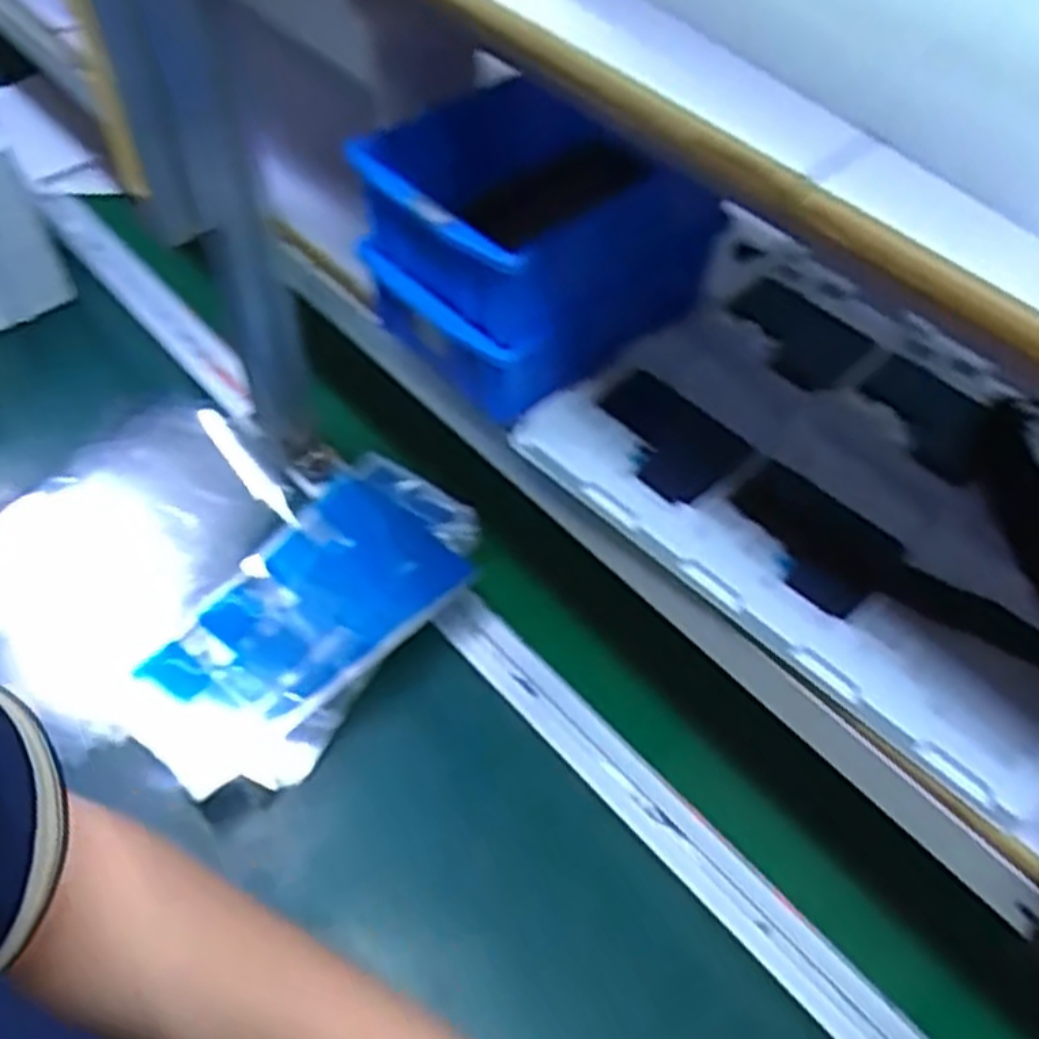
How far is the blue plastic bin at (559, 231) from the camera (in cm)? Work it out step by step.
Edge pixels: (408, 346), (679, 171)
True size ≈ 19.4 cm
Apparent size = √((679 - 408)² + (346 - 171)²) = 323 px
Focal length ≈ 970 px
Depth = focal length × true size / apparent size = 970 × 19.4 / 323 = 58.3 cm
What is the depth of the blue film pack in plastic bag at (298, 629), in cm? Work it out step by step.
Edge pixels: (185, 791), (469, 509)
True size ≈ 30.1 cm
Apparent size = √((469 - 185)² + (791 - 509)²) = 400 px
Depth = focal length × true size / apparent size = 970 × 30.1 / 400 = 73.0 cm
